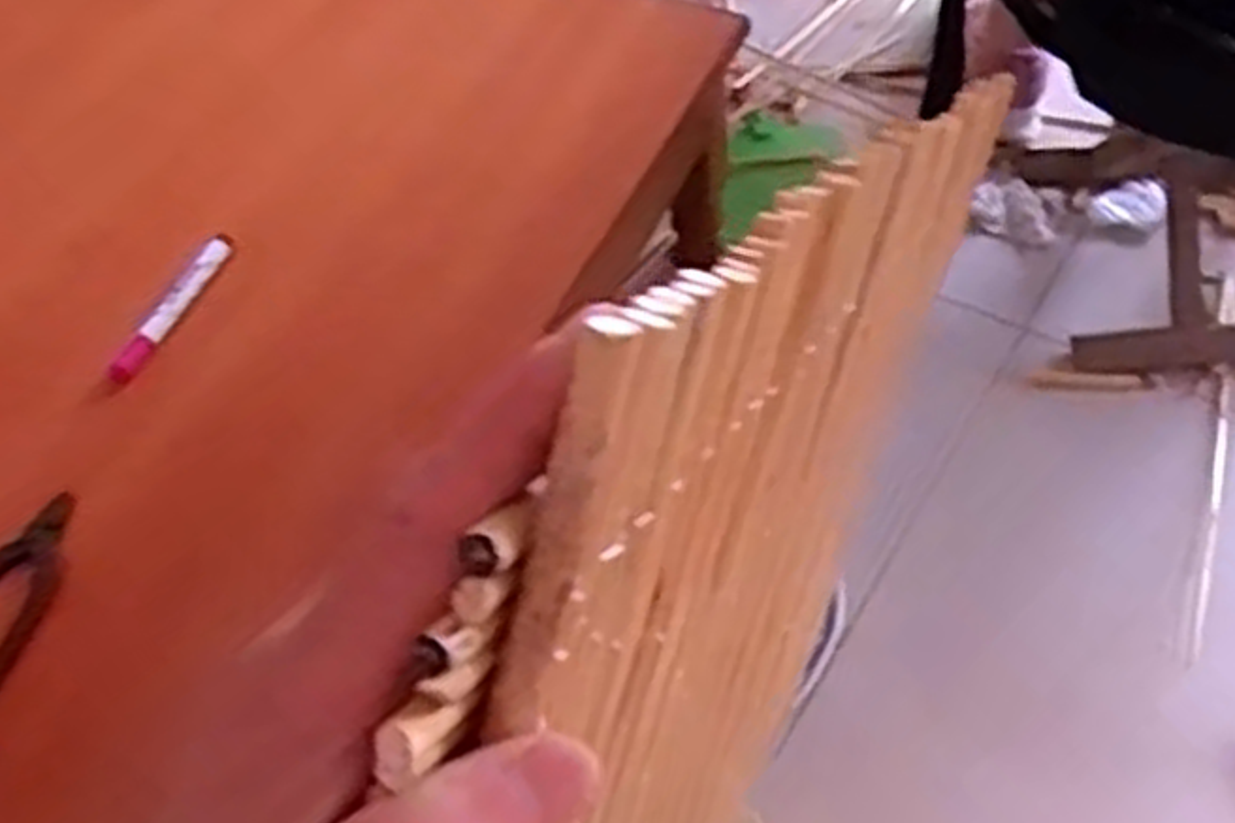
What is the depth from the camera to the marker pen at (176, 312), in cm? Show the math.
Edges: (227, 237), (109, 386)
Actual size parallel to the image plane ≈ 10.9 cm
Size in pixels = √((227 − 109)² + (386 − 237)²) = 190 px
Focal length ≈ 1370 px
Depth = focal length × actual size ÷ size in pixels = 1370 × 10.9 ÷ 190 = 78.6 cm
